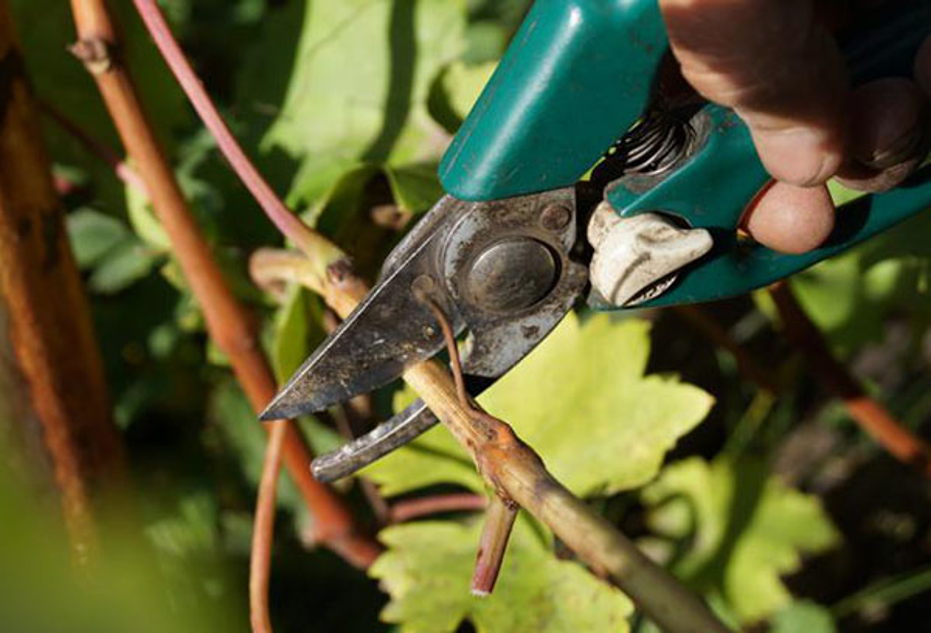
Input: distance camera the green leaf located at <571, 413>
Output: 45.6cm.
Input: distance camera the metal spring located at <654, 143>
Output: 35.7cm.
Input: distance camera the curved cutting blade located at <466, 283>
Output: 35.8cm.
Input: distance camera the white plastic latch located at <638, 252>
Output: 35.0cm.
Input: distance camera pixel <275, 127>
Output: 47.8cm.
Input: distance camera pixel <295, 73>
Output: 47.9cm.
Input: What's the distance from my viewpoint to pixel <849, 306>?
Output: 53.4cm.
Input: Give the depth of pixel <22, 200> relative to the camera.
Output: 42.2cm.
